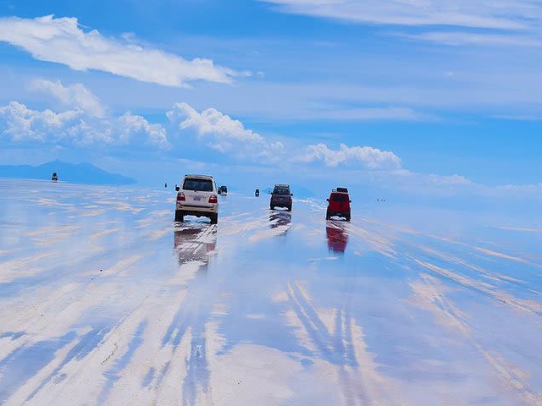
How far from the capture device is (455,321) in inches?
403

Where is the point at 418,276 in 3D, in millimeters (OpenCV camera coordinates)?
(3623, 1796, 15858)

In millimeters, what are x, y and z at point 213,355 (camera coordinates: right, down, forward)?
(-641, 1714, 7259)

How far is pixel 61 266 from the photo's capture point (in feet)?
44.3

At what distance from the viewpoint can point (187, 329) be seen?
848 cm

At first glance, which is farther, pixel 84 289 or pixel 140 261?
pixel 140 261

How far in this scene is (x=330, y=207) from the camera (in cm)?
4152

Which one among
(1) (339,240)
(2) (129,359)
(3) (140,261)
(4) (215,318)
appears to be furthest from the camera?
(1) (339,240)

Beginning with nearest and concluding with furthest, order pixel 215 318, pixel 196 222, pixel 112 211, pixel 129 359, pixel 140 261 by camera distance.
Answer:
1. pixel 129 359
2. pixel 215 318
3. pixel 140 261
4. pixel 196 222
5. pixel 112 211

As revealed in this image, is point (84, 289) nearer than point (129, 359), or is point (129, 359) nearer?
point (129, 359)

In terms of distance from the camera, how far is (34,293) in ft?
34.1

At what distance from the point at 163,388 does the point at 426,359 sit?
3341 mm

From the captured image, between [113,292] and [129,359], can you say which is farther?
[113,292]

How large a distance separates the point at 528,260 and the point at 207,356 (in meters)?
21.4

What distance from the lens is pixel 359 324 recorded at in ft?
31.1

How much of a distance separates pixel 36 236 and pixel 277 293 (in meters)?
10.8

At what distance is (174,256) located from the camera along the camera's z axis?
1648cm

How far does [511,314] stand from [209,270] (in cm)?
631

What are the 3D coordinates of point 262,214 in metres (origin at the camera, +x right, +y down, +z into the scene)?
(-0.60, 0.77, 43.66)

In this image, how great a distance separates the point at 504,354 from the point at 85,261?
945cm

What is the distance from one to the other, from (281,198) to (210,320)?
42367 mm

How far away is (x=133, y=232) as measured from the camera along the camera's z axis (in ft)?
75.7

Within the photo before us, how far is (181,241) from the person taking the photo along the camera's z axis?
2070cm
